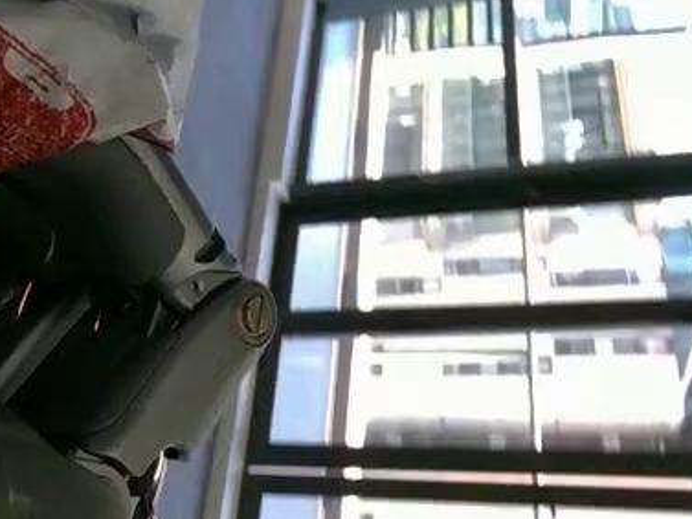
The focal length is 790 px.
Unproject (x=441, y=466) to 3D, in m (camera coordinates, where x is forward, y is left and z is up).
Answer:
(2.171, -0.248, -0.557)

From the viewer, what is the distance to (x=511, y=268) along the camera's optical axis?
2.381m

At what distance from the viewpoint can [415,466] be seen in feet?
7.157

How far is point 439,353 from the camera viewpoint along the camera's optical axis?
2313mm

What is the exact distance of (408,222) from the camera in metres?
2.503

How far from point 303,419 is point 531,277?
76.3cm

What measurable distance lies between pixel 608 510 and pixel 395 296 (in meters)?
0.801

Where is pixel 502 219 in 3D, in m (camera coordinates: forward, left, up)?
(2.451, -0.452, 0.119)

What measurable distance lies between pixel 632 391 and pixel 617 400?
4.4 centimetres

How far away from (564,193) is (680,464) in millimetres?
807

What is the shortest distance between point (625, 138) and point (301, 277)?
1056 mm

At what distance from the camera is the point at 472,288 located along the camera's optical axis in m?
2.379

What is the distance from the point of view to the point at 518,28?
9.069 ft

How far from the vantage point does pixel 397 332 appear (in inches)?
92.39

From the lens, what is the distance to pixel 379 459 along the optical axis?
2203 mm

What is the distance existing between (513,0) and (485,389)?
4.496 ft

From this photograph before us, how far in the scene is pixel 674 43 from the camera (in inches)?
103.75

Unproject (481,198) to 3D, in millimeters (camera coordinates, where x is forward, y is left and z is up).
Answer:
(2464, -396, 181)
